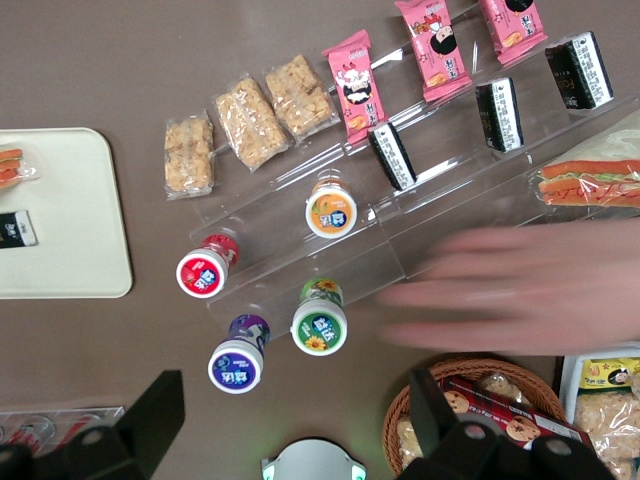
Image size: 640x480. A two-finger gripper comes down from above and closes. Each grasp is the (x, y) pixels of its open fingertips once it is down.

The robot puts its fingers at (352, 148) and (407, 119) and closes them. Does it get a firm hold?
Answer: Yes

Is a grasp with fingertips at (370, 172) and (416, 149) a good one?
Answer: Yes

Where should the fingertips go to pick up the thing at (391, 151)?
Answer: [[371, 167], [411, 145]]

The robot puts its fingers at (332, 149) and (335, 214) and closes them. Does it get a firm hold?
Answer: No

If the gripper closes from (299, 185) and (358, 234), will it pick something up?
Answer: Yes

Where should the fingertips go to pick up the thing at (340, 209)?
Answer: [[298, 204], [363, 211]]

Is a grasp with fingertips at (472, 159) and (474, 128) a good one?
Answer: No

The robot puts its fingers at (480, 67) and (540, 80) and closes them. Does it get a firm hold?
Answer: No

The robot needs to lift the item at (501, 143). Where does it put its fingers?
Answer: [[471, 131], [521, 116]]

